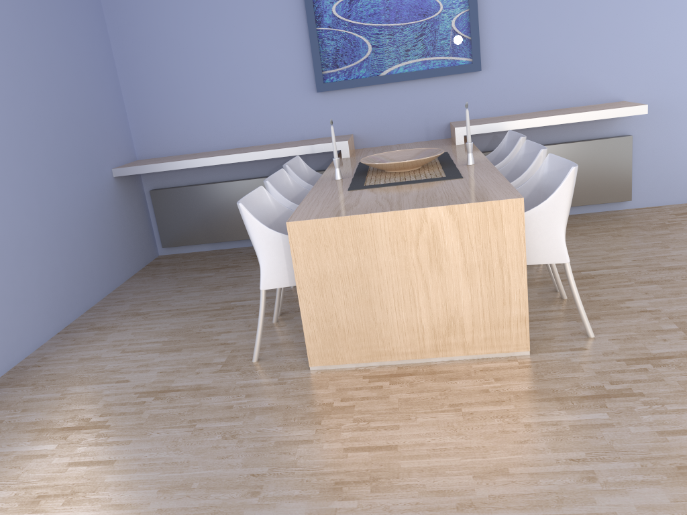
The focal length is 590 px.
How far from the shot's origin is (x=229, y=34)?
460cm

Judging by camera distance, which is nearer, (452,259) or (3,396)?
(452,259)

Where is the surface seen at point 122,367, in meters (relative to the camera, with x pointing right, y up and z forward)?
(-1.15, -0.57, 3.09)

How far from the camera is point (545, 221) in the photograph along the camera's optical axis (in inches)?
103

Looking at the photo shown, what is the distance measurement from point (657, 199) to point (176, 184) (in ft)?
12.8

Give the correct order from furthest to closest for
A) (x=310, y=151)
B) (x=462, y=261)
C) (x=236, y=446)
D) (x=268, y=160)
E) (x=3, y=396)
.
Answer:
(x=268, y=160) > (x=310, y=151) > (x=3, y=396) > (x=462, y=261) > (x=236, y=446)

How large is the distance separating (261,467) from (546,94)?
3.61m

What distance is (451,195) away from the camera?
8.72ft

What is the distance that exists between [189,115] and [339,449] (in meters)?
3.47

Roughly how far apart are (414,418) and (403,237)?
0.75m

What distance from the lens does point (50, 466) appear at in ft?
7.54

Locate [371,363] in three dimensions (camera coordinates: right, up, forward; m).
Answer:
(0.13, -0.49, 2.74)

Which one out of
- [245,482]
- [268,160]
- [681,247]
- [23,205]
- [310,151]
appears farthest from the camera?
[268,160]

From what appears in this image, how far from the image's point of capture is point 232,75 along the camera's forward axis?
4695mm

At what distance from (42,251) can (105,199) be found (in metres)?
0.89

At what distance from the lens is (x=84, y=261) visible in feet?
13.3

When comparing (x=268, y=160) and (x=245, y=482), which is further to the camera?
(x=268, y=160)

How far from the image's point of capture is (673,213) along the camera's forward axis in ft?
14.6

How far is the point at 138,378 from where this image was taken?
2934mm

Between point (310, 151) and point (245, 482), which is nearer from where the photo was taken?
point (245, 482)

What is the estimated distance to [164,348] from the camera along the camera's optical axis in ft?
10.7

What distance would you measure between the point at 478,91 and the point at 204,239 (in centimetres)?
252

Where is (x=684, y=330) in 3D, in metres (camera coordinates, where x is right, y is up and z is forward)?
(1.54, -0.33, 2.68)
